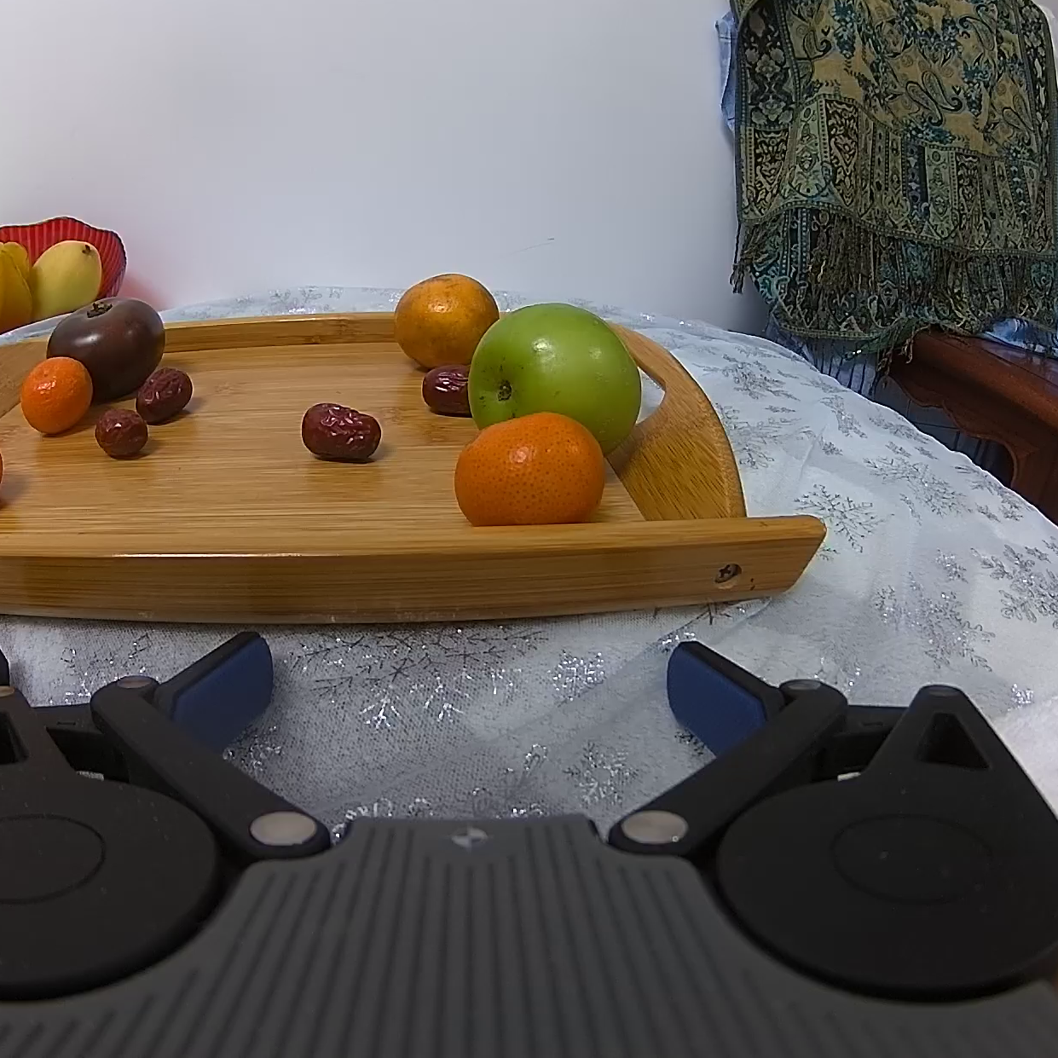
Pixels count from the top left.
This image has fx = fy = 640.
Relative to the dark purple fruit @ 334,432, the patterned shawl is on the right in the image.
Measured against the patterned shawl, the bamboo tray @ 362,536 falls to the left in the image.
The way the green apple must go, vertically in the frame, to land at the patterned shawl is up.
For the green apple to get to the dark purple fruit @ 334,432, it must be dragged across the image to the left.
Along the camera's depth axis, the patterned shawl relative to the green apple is farther.
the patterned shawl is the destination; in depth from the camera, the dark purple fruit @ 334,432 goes farther
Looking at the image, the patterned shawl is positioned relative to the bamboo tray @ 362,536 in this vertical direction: up.
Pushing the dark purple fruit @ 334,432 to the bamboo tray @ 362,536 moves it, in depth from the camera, closer
